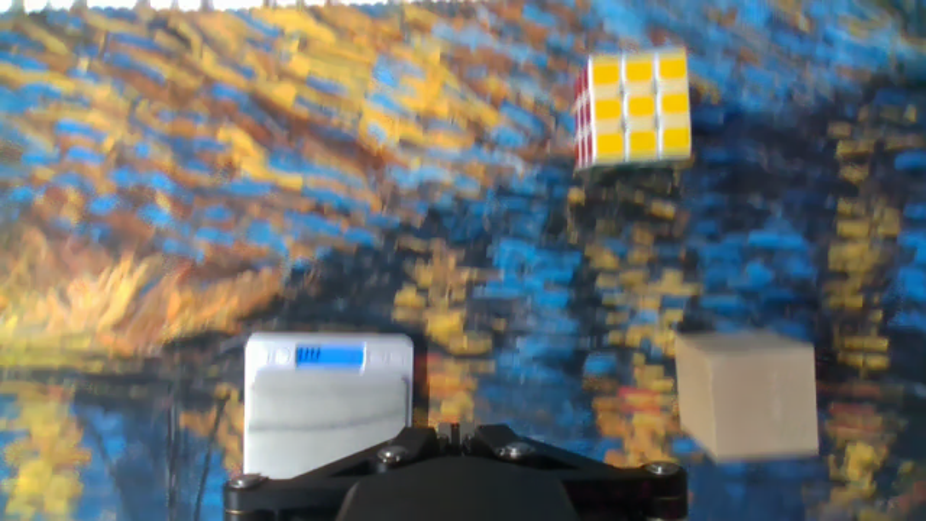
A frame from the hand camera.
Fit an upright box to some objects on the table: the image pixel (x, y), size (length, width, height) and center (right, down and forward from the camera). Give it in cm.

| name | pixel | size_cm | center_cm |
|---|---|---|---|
| Rubik's cube | [628, 107] | [6.1, 5.8, 5.5] | [9.6, -8.7, 39.0] |
| brown cardboard box | [742, 395] | [6.4, 6.2, 6.2] | [16.6, 7.7, 39.5] |

